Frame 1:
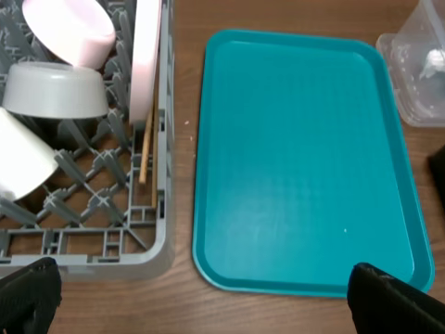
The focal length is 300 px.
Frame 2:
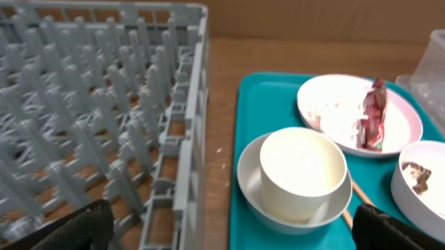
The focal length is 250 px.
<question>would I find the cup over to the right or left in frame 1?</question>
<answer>left</answer>
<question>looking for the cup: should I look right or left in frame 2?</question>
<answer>right</answer>
